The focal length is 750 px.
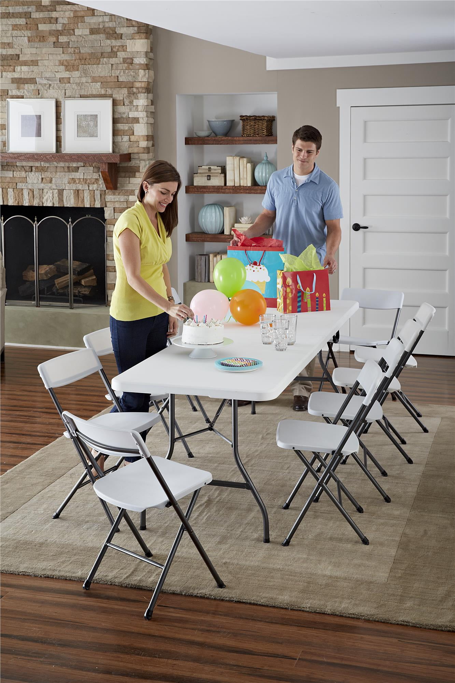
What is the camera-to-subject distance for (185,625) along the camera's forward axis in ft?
8.75

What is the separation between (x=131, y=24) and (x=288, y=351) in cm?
453

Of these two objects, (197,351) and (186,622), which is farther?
(197,351)

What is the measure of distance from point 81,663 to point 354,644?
920mm

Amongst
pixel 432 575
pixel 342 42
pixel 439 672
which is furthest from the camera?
pixel 342 42

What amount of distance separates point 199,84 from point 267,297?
3.32 metres

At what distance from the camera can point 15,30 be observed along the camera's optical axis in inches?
275

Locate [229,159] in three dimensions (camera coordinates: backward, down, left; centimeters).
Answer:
(-708, -172, -2)

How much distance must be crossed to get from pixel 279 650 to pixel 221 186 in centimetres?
526

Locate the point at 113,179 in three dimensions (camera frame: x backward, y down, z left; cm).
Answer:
(-693, -150, 105)

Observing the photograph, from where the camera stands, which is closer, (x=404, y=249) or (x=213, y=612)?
(x=213, y=612)

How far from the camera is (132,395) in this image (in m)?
3.62

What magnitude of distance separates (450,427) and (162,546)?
2.31m

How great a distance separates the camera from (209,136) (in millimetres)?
7238

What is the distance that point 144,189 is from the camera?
3.66 m

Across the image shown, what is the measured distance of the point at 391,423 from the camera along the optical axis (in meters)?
4.84

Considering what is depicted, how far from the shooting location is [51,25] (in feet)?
22.5

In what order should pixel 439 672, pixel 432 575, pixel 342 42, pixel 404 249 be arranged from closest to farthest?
pixel 439 672 → pixel 432 575 → pixel 342 42 → pixel 404 249

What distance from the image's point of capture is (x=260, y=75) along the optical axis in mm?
6676

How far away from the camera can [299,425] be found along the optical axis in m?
3.40

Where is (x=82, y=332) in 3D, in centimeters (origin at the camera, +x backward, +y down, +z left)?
(-709, -8, 138)

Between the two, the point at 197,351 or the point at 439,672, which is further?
the point at 197,351

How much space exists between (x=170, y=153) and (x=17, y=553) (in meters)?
4.67
